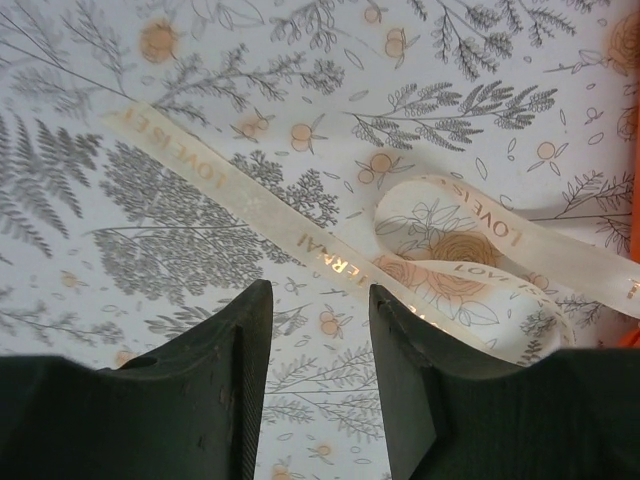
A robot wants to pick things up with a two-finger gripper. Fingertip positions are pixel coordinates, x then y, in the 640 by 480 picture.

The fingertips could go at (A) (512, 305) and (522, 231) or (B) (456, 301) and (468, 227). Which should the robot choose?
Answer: B

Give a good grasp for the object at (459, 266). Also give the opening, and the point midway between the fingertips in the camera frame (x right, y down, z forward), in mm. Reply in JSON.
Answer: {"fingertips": [[458, 289], [467, 241]], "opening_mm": 30, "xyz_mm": [87, 15, 230]}

